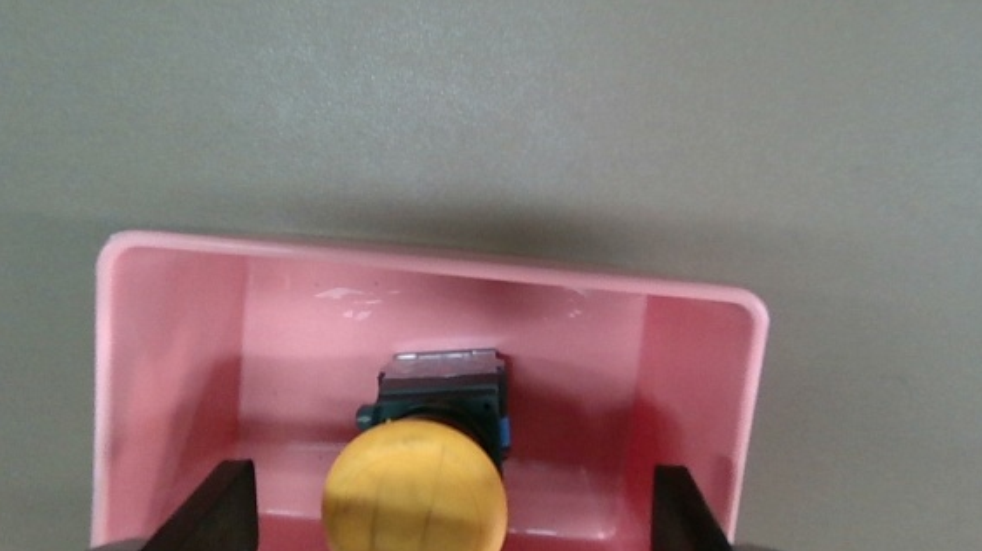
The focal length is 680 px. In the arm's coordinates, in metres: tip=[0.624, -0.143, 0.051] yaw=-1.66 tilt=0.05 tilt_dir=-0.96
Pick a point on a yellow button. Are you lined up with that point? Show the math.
Yellow button: at (415, 511)
Where the gripper would land: (460, 481)
Error right in the picture ~ -0.009 m
Error up in the picture ~ 0.007 m (measured parallel to the ground, though from here the point appears below the landing spot)
Picture right, in the arm's axes = (cos(yaw), sin(yaw)) = (cos(-1.66), sin(-1.66)) = (-0.089, -0.996)
Picture up, in the arm's axes = (-sin(yaw), cos(yaw)) = (0.996, -0.089)
Move = error right * picture right + error up * picture up = -0.009 * (-0.089, -0.996) + 0.007 * (0.996, -0.089) = (0.008, 0.008) m
New position = tip + move = (0.624, -0.143) + (0.008, 0.008) = (0.632, -0.135) m
Distance to move = sqrt(0.008**2 + 0.008**2) = 0.011 m
Lined up (within 0.02 m)? 0.011 < 0.02, so yes
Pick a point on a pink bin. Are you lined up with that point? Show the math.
Pink bin: at (171, 340)
Where the gripper would land: (460, 481)
Error right in the picture ~ -0.071 m
Error up in the picture ~ 0.035 m
Picture right, in the arm's axes = (cos(yaw), sin(yaw)) = (cos(-1.66), sin(-1.66)) = (-0.089, -0.996)
Picture up, in the arm's axes = (-sin(yaw), cos(yaw)) = (0.996, -0.089)
Move = error right * picture right + error up * picture up = -0.071 * (-0.089, -0.996) + 0.035 * (0.996, -0.089) = (0.041, 0.068) m
New position = tip + move = (0.624, -0.143) + (0.041, 0.068) = (0.665, -0.075) m
Distance to move = sqrt(0.041**2 + 0.068**2) = 0.079 m
Lined up (within 0.02 m)? 0.079 >= 0.02, so no
